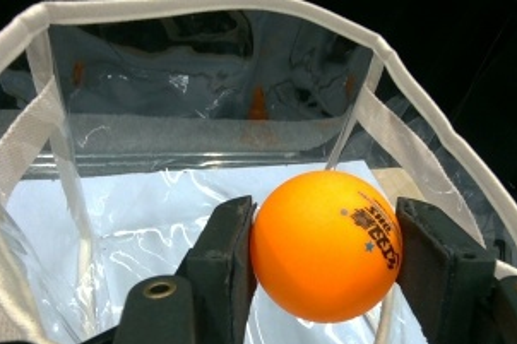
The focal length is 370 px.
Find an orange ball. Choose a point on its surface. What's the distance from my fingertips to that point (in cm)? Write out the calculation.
Where the fingertips would meet: pixel (322, 233), depth ≈ 11.2 cm
Orange ball: pixel (326, 245), depth ≈ 8.4 cm
Forward = object depth − fingertip depth = 8.4 − 11.2 = -2.8 cm
Right of the fingertips ≈ -0.2 cm
Down from the fingertips ≈ 0.1 cm
Distance = √(forward² + right² + down²) = √((-2.8)² + (-0.2)² + 0.1²) = 2.8 cm
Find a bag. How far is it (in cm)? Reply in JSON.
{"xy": [139, 110], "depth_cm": 28.9}
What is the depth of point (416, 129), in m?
0.247
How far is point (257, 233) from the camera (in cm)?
9.3
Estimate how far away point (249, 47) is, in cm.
27.9
